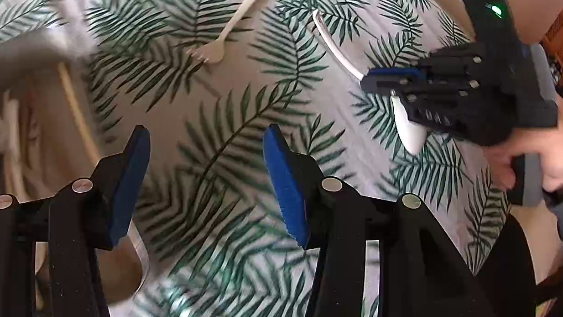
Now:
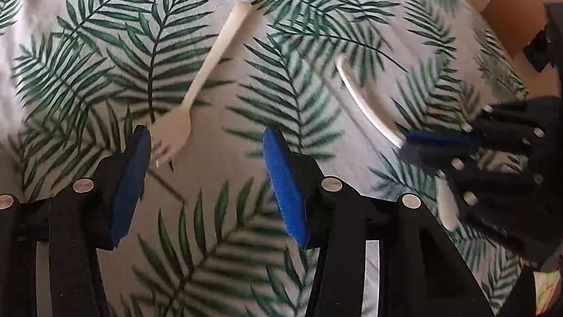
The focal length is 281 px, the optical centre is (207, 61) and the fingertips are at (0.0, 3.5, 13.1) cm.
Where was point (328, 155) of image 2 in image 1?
[316, 78]
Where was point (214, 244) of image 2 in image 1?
[240, 127]
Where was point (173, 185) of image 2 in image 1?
[211, 85]
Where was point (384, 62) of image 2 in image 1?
[359, 31]
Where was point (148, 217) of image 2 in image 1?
[192, 105]
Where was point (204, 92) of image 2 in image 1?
[232, 34]
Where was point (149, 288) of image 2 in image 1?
[189, 161]
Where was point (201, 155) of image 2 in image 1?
[231, 69]
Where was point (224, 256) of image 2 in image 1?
[247, 136]
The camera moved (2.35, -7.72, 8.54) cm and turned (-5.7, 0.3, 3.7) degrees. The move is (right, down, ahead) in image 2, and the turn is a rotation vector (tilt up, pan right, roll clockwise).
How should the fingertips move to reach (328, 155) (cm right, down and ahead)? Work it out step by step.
In image 1: (316, 78)
Lens distortion: too large to triangulate
Estimated depth ≈ 16.5 cm
Right of the camera ≈ 7.9 cm
Down from the camera ≈ 6.1 cm
Offset = (right, down, depth) − fingertips = (7.9, 6.1, 16.5) − (0.0, 3.5, 13.1) = (7.9, 2.6, 3.4) cm
Between the fingers? no
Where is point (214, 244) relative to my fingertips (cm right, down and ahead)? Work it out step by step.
In image 1: (240, 127)
Lens distortion: too large to triangulate
Estimated depth ≈ 13.7 cm
Right of the camera ≈ 0.4 cm
Down from the camera ≈ 10.5 cm
Offset = (right, down, depth) − fingertips = (0.4, 10.5, 13.7) − (0.0, 3.5, 13.1) = (0.4, 7.0, 0.6) cm
Between the fingers? no
